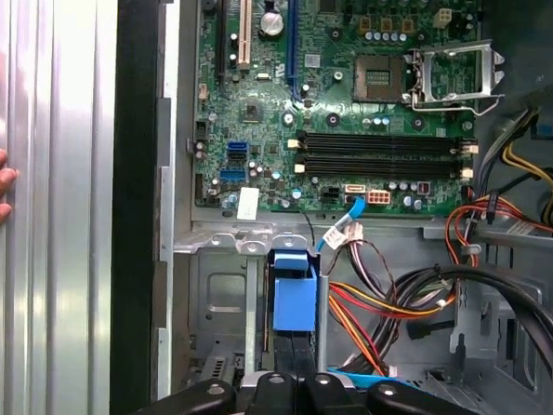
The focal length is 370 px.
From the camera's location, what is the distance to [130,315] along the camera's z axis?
0.17m

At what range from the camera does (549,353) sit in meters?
0.22

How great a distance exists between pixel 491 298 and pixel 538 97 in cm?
15.8

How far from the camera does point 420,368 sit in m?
0.34

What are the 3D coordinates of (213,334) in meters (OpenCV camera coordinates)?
(-0.059, 0.118, 0.338)

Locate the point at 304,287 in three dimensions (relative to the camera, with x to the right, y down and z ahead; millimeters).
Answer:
(14, 40, 184)

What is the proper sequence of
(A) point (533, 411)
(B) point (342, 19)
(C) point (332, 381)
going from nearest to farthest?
(C) point (332, 381)
(A) point (533, 411)
(B) point (342, 19)

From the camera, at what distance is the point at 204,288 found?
33.8 cm

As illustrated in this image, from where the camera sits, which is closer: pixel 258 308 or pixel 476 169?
pixel 258 308

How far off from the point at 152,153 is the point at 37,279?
261mm

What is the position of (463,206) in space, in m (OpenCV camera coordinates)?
(0.155, -0.001, 0.306)

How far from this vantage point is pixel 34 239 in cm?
34.1

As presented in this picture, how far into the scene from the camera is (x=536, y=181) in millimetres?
340

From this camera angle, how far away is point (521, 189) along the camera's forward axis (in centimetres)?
34.0

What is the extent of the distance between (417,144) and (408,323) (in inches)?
6.45

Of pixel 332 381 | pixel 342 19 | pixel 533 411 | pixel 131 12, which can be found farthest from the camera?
pixel 342 19

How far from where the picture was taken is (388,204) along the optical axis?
0.33 m

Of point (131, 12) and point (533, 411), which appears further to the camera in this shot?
point (533, 411)

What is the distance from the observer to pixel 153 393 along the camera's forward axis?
0.559 ft

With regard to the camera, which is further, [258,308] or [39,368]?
[39,368]

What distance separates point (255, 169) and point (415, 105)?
152mm

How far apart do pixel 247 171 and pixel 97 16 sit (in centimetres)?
20.6

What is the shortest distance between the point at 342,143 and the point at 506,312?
0.22 m
